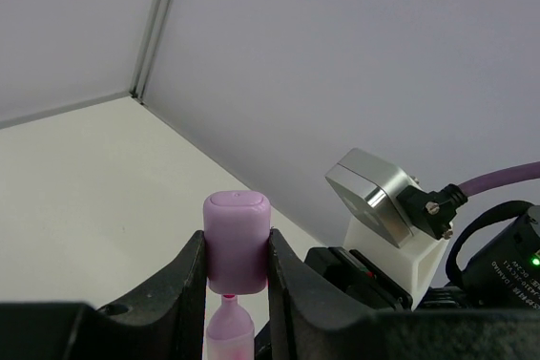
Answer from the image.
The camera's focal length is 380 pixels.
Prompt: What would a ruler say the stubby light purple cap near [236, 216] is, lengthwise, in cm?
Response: About 3.9 cm

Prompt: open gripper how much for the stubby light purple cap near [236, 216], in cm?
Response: About 2.2 cm

